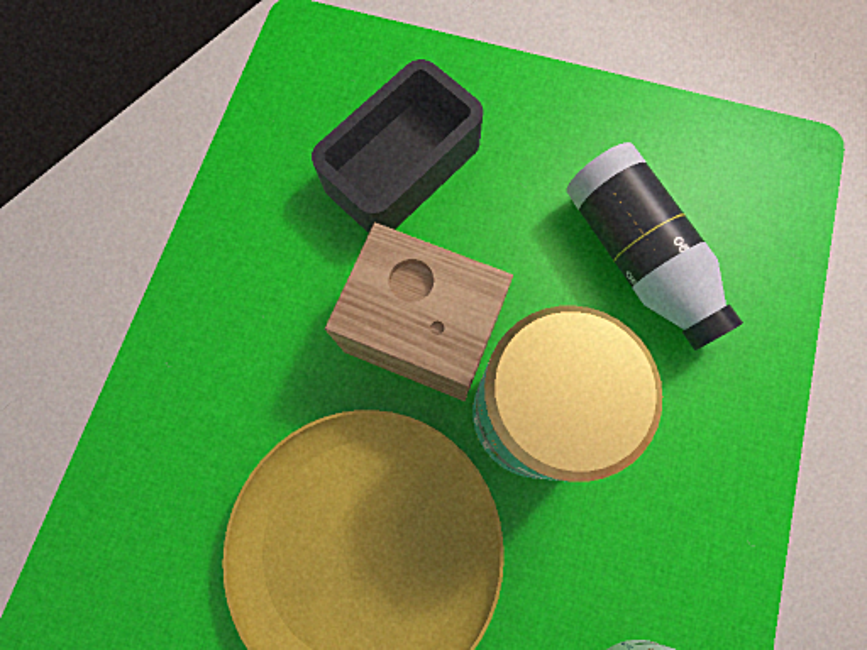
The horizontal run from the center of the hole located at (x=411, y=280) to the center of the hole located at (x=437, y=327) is 2.9cm.
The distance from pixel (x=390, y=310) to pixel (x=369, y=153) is 13.7cm.
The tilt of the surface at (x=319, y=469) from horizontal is 0 deg.
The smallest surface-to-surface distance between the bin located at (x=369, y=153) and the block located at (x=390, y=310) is 1.8cm.
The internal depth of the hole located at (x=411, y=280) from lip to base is 0.7cm.
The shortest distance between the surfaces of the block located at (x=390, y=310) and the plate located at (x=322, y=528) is 2.2cm.
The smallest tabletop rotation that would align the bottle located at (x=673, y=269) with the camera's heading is 25 deg.
